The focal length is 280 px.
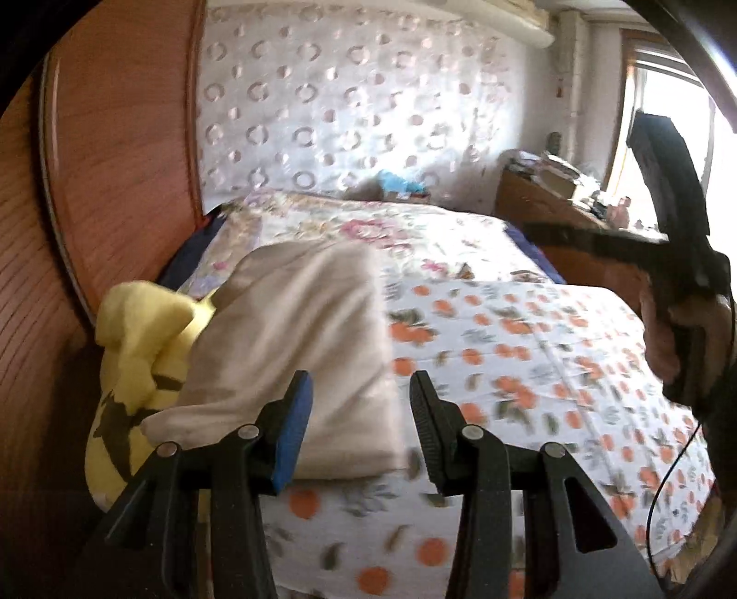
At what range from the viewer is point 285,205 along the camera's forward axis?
3.624 feet

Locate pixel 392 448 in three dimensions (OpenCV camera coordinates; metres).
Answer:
(0.019, 0.087, 0.161)

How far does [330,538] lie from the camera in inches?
4.64

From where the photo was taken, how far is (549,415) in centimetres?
18.9

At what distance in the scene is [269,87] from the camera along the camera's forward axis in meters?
1.277

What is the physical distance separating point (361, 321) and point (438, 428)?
145mm

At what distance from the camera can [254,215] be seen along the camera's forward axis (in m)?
0.982

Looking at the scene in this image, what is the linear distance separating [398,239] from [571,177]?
1.292 meters

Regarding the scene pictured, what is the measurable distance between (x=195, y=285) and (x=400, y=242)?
699mm

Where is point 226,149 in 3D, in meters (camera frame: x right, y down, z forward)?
(-0.869, -1.027, 1.473)

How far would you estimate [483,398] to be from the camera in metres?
0.206

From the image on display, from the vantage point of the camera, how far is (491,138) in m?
1.656

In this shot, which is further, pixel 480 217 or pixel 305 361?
pixel 480 217

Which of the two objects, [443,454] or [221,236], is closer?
[443,454]

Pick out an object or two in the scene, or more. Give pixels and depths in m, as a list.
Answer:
- folded beige garment (301, 351): 0.195 m
- yellow plush toy (138, 351): 0.241 m
- orange-print bedsheet (530, 368): 0.231 m
- wooden desk (552, 201): 1.427 m

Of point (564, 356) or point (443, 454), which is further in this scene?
point (564, 356)

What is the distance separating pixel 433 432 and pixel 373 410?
4.17 inches

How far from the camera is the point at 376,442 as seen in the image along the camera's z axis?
0.163 metres
